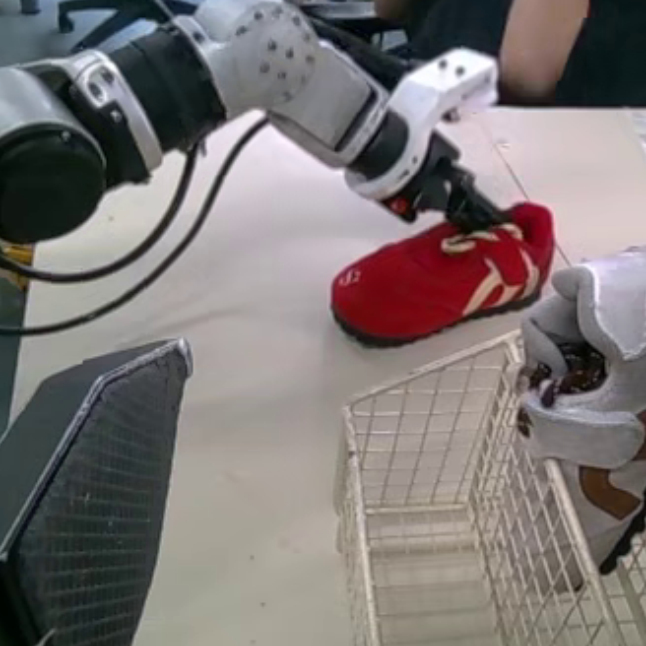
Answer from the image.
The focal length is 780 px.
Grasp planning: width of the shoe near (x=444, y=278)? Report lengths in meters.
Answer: 0.064 m
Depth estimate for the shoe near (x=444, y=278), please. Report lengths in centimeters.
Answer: 49.2 cm
